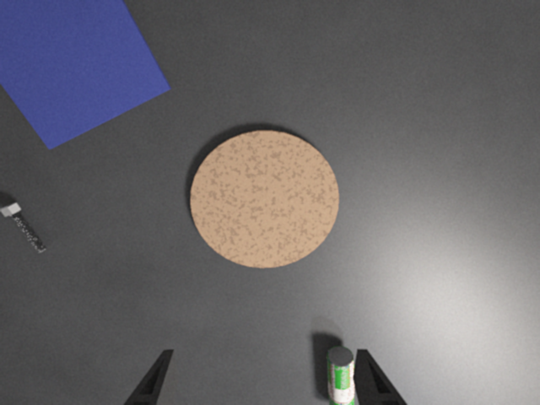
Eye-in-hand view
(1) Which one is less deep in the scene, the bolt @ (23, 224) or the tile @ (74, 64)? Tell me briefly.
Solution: The tile, I think.
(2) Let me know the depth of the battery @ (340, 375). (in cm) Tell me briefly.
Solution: Approximately 26.0 cm.
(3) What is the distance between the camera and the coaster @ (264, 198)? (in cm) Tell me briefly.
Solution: Roughly 21.7 cm.
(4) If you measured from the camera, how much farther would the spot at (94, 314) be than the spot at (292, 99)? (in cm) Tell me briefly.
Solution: 5.6 cm farther.
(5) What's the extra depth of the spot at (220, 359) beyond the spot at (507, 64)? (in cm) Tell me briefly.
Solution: It's 8.2 cm deeper.
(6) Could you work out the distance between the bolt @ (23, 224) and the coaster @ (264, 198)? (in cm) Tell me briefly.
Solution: Looks like 15.8 cm.
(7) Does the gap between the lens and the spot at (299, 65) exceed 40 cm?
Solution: no
